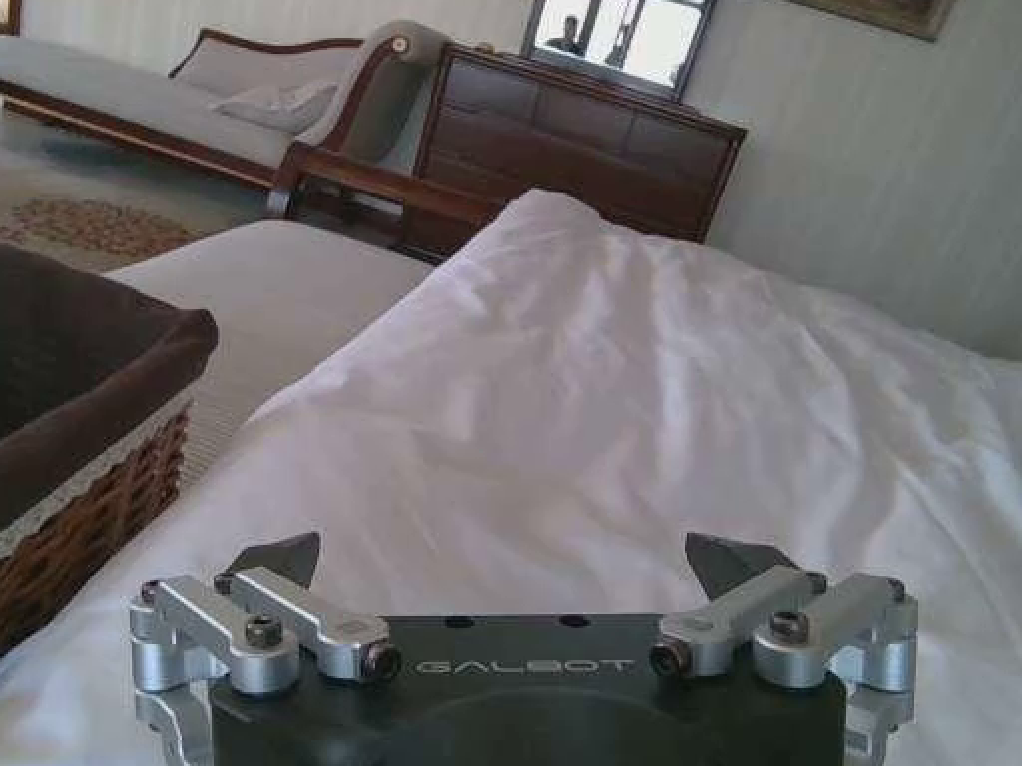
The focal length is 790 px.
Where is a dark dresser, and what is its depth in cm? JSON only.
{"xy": [515, 126], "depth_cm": 294.7}
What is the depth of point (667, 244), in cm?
143.6
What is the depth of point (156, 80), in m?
3.118
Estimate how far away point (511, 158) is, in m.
2.986
